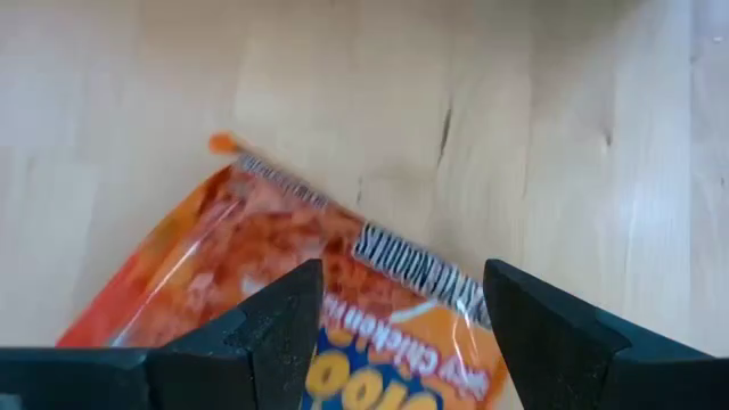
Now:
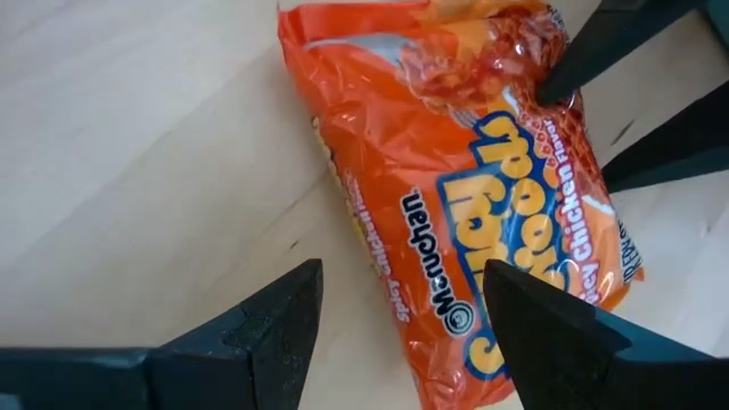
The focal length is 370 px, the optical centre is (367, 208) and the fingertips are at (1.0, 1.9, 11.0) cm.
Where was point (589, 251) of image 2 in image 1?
[434, 354]
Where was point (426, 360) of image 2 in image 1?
out of view
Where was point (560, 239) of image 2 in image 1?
[396, 372]
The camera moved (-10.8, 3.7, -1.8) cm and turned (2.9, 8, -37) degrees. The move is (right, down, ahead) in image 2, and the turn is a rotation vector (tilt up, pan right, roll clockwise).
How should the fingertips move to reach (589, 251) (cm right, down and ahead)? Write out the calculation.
Same point in image 1: (434, 354)
Lens distortion: small
Corrected for the turn = (434, 354) rotated by (-2.9, -8, 37) degrees = (277, 370)
Disparity in x = 277 - 589 = -312 px
Pixels from centre = 277 - 367 = -90 px
Depth = (focal length * move right - pixels from centre * move ahead) / disparity = (370 * (-10.8) - (-90) * (-1.8)) / (-312) = (-3996 - 162) / (-312) = -4158 / (-312) = 13.3 cm
Right of the camera = (x - centre x) * depth / focal length = (589 - 367) * 13.3 / 370 = 8.0 cm
Down from the camera = (y - centre y) * depth / focal length = (251 - 208) * 13.3 / 370 = 1.5 cm
From the fingertips = (right, down, depth) - fingertips = (8.0, 1.5, 13.3) - (1.0, 1.9, 11.0) = (7.0, -0.4, 2.3) cm
Between the fingers? no
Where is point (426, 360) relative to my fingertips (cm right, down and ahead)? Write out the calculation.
Same point in image 1: out of view, so can't triangulate
Depth by eye ≈ 12.3 cm
Right of the camera = (x - centre x) * depth / focal length = (426 - 367) * 12.3 / 370 = 2.0 cm
Down from the camera = (y - centre y) * depth / focal length = (360 - 208) * 12.3 / 370 = 5.1 cm
From the fingertips = (right, down, depth) - fingertips = (2.0, 5.1, 12.3) - (1.0, 1.9, 11.0) = (1.0, 3.2, 1.3) cm
Between the fingers? no
